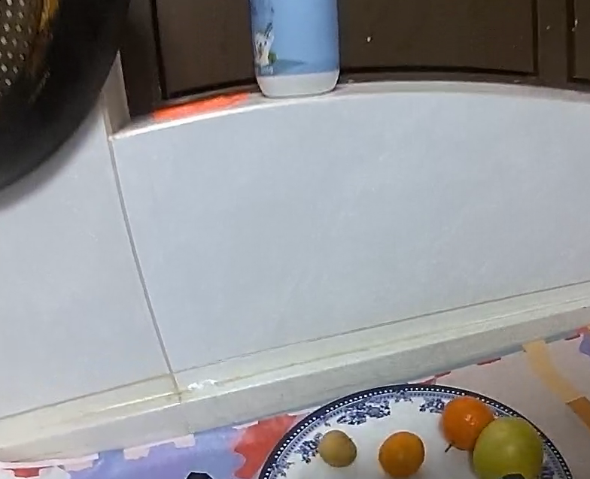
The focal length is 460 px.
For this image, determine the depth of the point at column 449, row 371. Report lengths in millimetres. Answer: About 380 mm.
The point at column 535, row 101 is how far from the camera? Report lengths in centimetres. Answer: Approximately 33 cm.
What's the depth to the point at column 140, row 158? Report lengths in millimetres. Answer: Estimated at 292 mm.
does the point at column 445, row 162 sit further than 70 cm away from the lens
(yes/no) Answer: No.
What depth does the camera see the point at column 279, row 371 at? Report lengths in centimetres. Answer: Looks like 36 cm.
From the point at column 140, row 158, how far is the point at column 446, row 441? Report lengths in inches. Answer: Close to 12 in.
